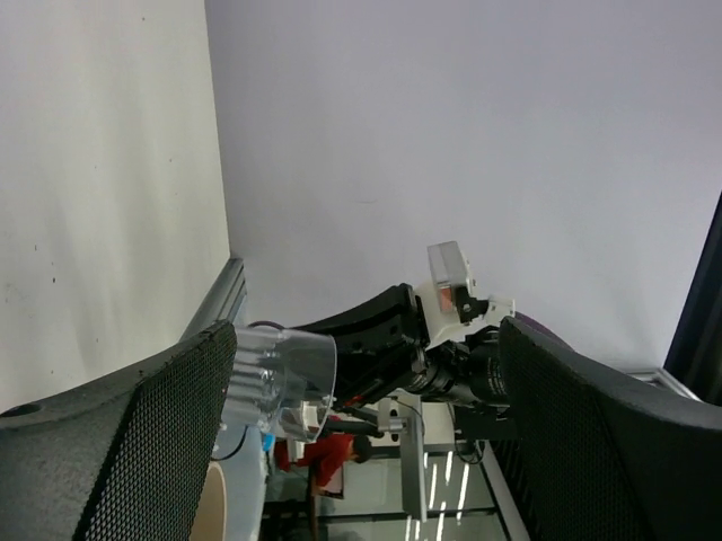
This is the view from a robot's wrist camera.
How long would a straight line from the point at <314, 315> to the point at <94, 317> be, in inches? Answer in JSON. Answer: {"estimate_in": 22.8}
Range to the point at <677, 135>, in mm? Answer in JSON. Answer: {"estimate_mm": 786}
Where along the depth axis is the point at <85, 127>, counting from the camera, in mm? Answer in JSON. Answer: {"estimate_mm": 313}
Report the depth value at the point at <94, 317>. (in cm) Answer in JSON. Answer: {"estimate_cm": 32.4}
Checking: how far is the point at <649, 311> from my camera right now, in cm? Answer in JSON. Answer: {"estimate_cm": 93.6}
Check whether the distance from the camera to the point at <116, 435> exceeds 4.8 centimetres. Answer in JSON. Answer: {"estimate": true}
